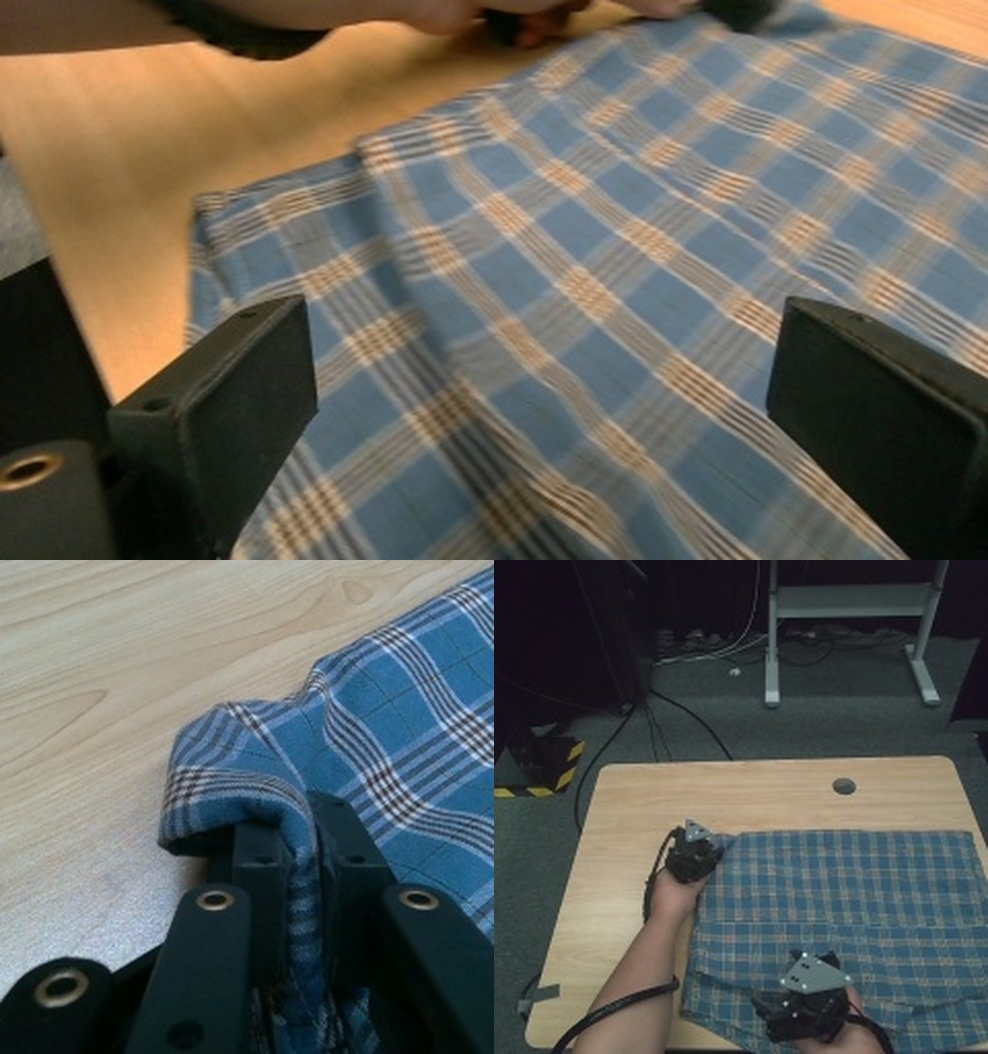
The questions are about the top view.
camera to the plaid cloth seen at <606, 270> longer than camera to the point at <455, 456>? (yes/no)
Yes.
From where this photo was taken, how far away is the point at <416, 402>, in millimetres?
154 mm.
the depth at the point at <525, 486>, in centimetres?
13.9 cm.
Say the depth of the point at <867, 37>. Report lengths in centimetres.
26.6 cm.
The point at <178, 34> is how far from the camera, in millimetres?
208 mm.
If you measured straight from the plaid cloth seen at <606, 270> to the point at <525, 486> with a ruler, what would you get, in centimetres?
8.2 cm.
